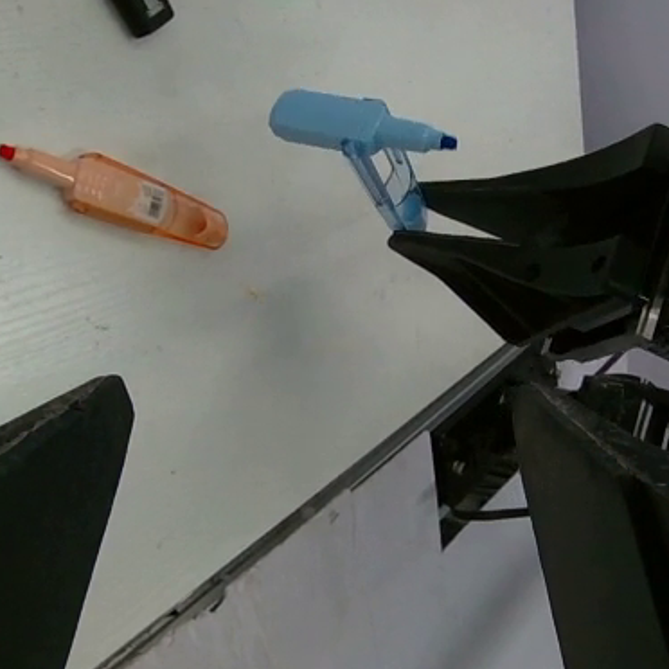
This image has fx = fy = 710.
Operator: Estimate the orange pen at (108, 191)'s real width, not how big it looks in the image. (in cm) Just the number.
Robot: 2.6
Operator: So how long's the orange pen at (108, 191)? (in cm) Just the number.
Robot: 11.3
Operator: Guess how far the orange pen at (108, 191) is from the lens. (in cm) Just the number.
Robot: 30.5
